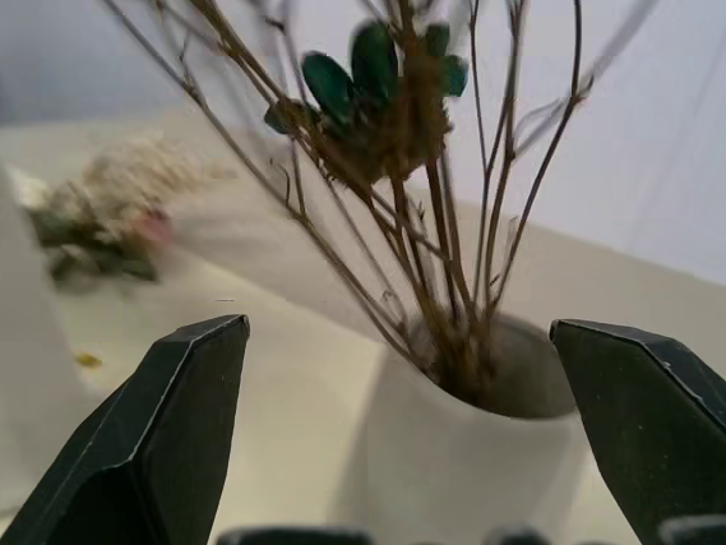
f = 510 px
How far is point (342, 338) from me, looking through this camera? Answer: It's about 15.1 in away.
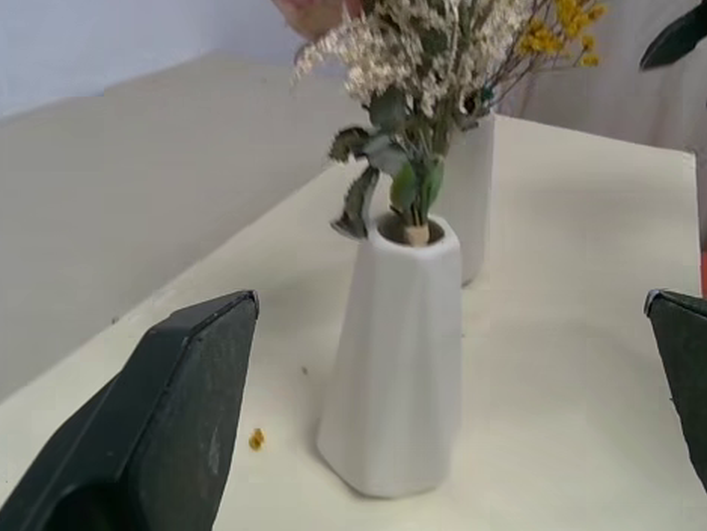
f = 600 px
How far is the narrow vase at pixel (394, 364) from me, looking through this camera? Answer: It's about 11.0 in away.
